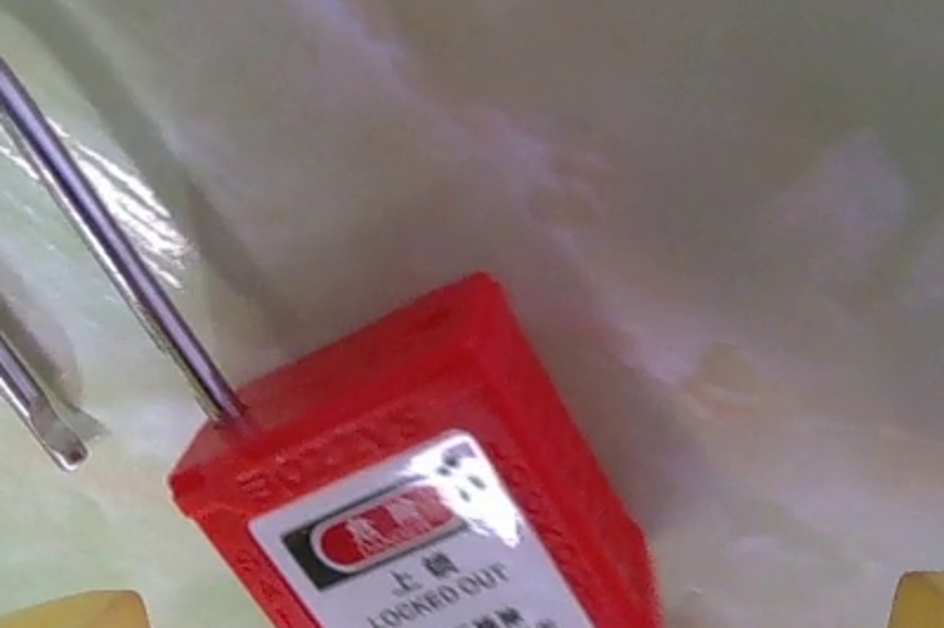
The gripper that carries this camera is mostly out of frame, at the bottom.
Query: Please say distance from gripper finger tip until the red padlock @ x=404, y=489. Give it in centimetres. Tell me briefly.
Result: About 1.8cm from the red padlock @ x=404, y=489.
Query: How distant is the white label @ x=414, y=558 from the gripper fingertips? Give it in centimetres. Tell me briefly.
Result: About 1.3cm from the white label @ x=414, y=558.
